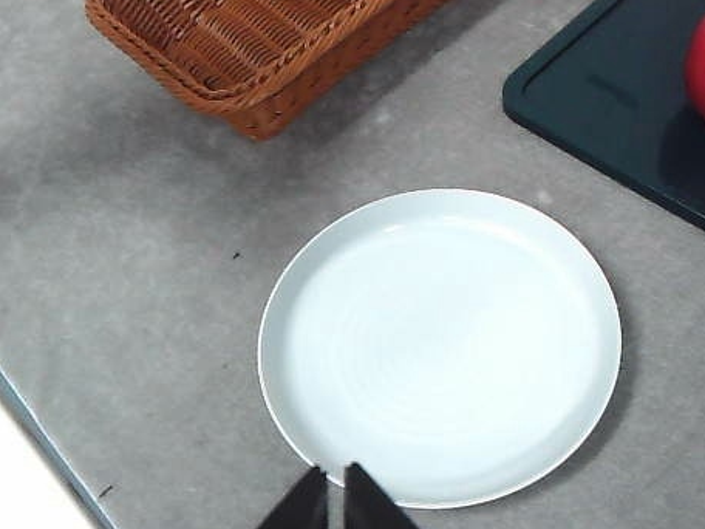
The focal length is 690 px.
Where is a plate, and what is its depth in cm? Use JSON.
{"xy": [441, 333], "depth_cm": 37.7}
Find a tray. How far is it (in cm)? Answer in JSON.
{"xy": [600, 90], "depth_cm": 43.4}
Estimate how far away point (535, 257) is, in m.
0.384
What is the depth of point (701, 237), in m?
0.376
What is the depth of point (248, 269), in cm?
42.9
